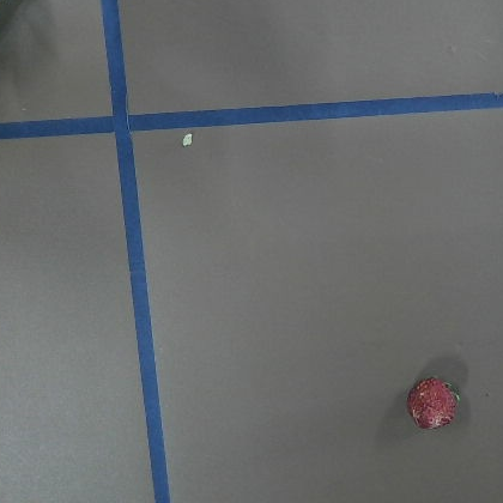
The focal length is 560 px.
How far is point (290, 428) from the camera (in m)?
0.370
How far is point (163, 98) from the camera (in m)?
0.339
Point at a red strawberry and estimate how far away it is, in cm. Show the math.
Location: (431, 401)
Edges: (432, 377), (432, 428)
Span in pixels = 428 - 377 = 51 px
Actual span ≈ 3.1 cm
Distance = focal length × actual span / span in pixels = 560 × 3.1 / 51 = 34.0 cm
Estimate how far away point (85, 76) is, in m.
0.334
